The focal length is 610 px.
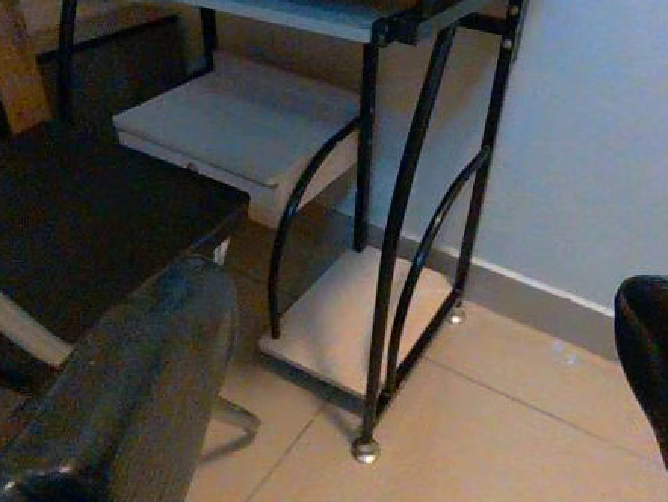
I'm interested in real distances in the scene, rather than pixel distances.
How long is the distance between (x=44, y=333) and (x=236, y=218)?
29.6 cm

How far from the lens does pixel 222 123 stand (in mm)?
1011

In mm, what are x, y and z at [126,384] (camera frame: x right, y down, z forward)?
(-22, 14, 67)

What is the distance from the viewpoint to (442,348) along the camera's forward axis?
3.615ft

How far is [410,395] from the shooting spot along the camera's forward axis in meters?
1.019

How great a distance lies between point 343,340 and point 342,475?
21.5 cm

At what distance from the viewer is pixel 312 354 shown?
40.01 inches

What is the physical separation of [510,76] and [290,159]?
355mm

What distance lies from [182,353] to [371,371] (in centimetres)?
80.0

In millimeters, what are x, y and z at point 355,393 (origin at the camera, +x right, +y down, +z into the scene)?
(34, 220, 959)

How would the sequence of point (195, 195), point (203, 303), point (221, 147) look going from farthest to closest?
point (221, 147) → point (195, 195) → point (203, 303)

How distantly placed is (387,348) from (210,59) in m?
0.639

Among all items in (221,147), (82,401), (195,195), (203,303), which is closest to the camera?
(82,401)

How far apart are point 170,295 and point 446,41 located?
599mm

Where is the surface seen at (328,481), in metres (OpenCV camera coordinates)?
(-0.007, 0.333, 0.907)

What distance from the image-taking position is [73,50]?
1044 mm

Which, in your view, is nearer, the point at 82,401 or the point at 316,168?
the point at 82,401

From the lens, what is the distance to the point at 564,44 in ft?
2.780

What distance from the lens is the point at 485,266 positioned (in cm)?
112.9

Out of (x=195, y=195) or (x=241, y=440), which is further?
(x=241, y=440)

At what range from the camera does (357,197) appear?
114.7 cm

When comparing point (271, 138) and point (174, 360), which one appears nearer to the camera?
point (174, 360)

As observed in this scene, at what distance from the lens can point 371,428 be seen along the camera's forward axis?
0.912m
